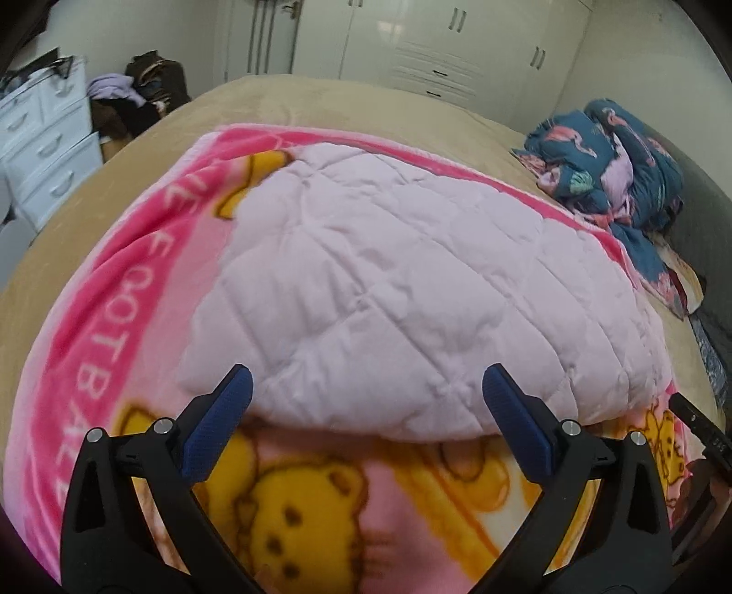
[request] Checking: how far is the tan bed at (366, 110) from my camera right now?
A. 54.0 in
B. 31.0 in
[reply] B
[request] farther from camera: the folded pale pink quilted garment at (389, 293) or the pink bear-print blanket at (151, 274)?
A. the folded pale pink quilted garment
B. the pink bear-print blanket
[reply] B
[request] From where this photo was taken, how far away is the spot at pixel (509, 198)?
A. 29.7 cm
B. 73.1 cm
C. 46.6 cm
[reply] A
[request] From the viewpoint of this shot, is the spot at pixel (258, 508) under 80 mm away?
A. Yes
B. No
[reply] B
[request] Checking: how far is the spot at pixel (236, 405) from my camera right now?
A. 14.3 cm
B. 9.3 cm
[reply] B
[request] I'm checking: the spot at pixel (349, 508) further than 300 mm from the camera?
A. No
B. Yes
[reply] A
